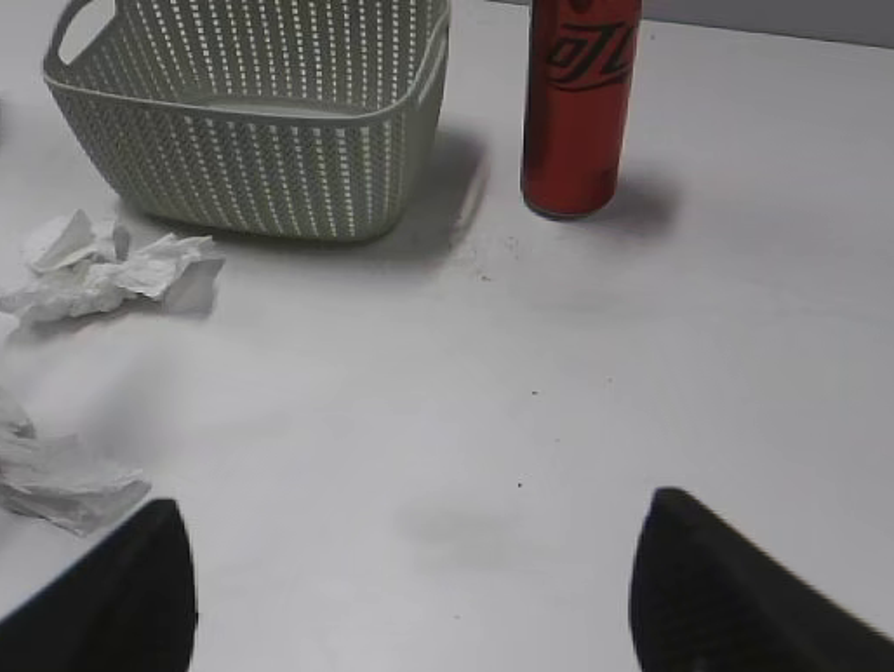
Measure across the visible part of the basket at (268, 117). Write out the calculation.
True size ≈ 18.6 cm
Edge pixels: (68, 120), (435, 120)
Size in pixels = 435 - 68 = 367 px
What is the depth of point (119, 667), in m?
0.093
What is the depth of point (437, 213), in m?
0.496
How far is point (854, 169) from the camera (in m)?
0.492
